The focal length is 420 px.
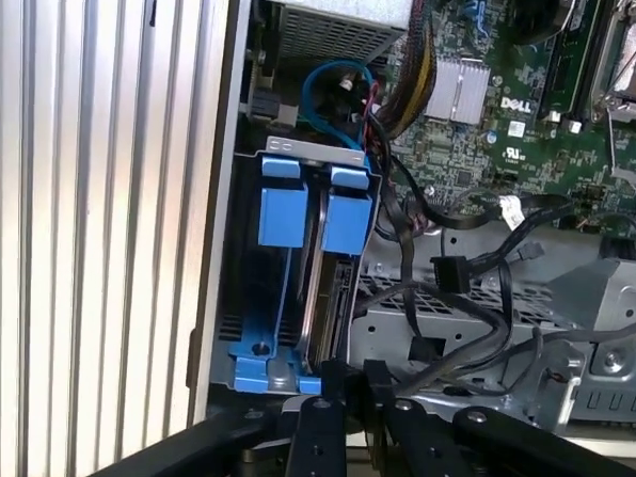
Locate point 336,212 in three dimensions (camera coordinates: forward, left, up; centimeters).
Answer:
(19.3, -0.8, 1.2)

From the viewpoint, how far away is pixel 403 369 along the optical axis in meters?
0.276

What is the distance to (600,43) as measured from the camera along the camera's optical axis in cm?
32.6

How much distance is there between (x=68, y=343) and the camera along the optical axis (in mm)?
348

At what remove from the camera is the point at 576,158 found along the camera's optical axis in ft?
1.145

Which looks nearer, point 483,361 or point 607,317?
point 483,361

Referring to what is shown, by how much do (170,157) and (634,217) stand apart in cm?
39.8

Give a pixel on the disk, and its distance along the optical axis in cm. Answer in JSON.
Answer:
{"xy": [319, 301], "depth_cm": 20.7}

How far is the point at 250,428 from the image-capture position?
0.101m

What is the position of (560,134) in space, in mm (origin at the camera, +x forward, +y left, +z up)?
(342, -197, 84)

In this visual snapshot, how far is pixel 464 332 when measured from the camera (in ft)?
0.918

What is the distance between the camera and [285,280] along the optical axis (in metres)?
0.238

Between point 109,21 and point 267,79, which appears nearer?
point 267,79

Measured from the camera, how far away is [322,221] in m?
0.198

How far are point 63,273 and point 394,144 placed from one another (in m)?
0.282

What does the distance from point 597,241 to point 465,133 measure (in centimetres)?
16.6

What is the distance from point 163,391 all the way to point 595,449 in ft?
1.059

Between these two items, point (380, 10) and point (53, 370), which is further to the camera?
point (53, 370)

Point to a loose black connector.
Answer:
(448, 271)
